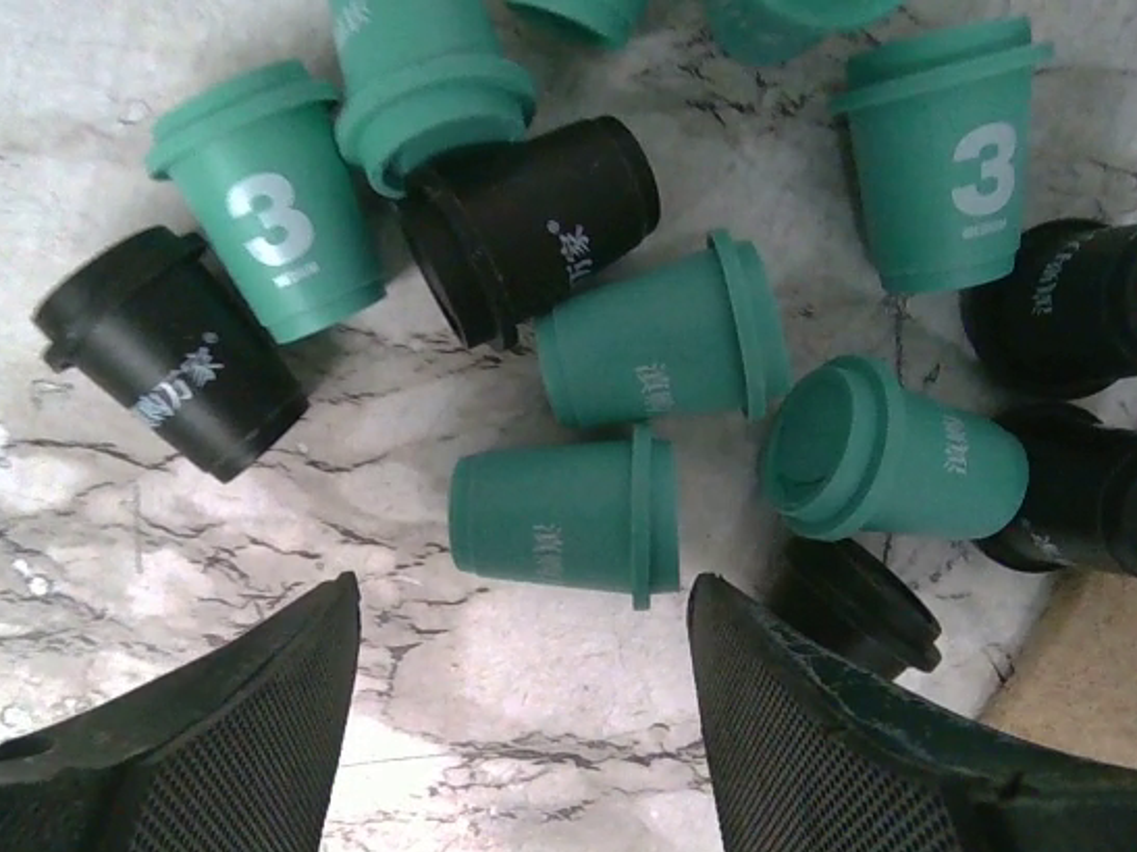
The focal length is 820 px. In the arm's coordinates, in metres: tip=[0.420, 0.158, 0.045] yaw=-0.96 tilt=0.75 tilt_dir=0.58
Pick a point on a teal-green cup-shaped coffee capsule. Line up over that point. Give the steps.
Teal-green cup-shaped coffee capsule: at (248, 150)
Where the gripper would land: (506, 587)
Gap right in the image ≈ -0.043 m
Gap up in the image ≈ 0.079 m
Image right, in the arm's axes = (cos(yaw), sin(yaw)) = (cos(-0.96), sin(-0.96)) = (0.574, -0.819)
Image up, in the arm's axes = (-sin(yaw), cos(yaw)) = (0.819, 0.574)
Move = gap right * image right + gap up * image up = -0.043 * (0.574, -0.819) + 0.079 * (0.819, 0.574) = (0.040, 0.081) m
New position = tip + move = (0.420, 0.158) + (0.040, 0.081) = (0.460, 0.239) m
Distance to move = sqrt(0.040^2 + 0.081^2) = 0.090 m
Lined up before moving (within 0.02 m)? 0.090 >= 0.02, so no
